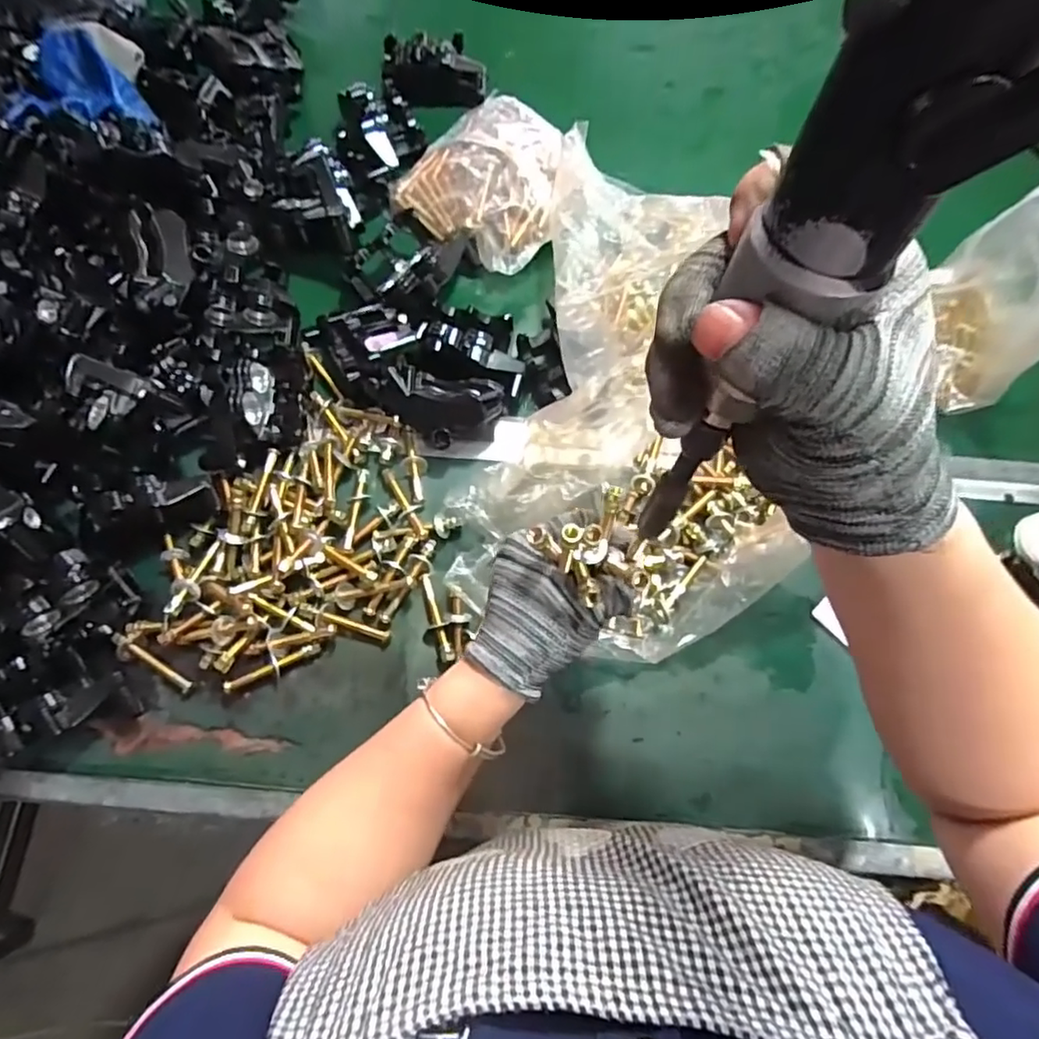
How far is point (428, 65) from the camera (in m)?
0.581
